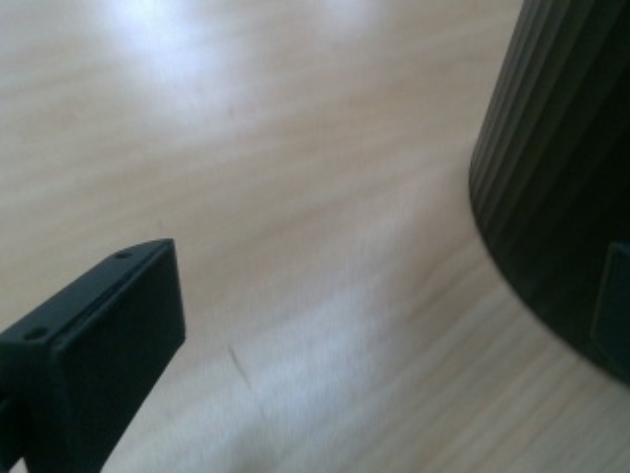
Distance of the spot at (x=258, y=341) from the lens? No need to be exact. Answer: 16 cm or so.
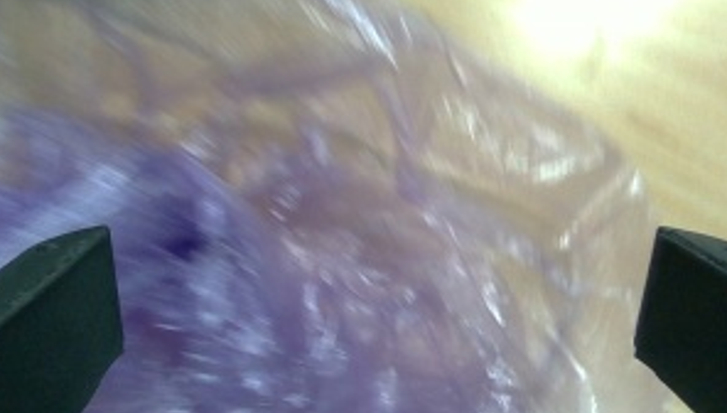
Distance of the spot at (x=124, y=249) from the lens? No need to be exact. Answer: 16 cm or so.
